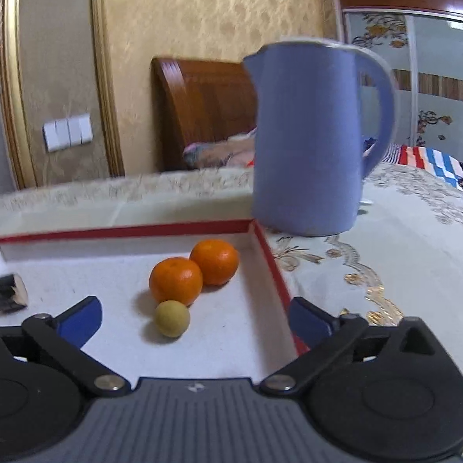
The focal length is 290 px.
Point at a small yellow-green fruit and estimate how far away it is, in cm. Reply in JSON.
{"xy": [171, 318], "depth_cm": 19.9}
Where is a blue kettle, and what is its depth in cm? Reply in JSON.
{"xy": [312, 163], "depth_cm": 30.7}
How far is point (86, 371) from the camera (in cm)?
6.0
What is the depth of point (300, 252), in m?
0.298
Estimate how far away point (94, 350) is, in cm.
19.8
